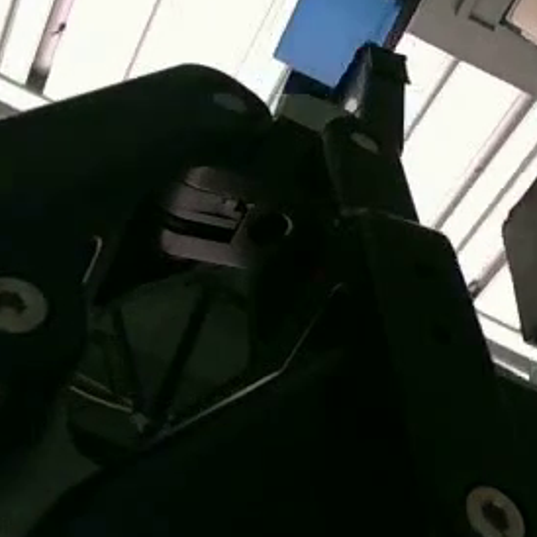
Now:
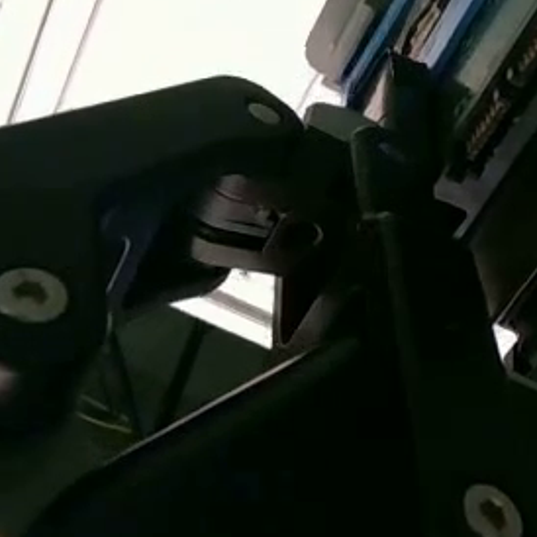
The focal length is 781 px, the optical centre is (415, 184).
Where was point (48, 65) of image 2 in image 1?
out of view
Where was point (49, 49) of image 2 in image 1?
out of view
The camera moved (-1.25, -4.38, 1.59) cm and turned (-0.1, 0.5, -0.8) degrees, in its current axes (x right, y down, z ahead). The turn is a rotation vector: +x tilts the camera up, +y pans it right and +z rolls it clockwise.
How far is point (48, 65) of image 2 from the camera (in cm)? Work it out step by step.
In image 1: out of view, so can't triangulate
Estimated depth: about 31.6 cm
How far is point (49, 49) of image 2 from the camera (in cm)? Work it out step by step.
In image 1: out of view, so can't triangulate
Estimated depth: about 31.2 cm
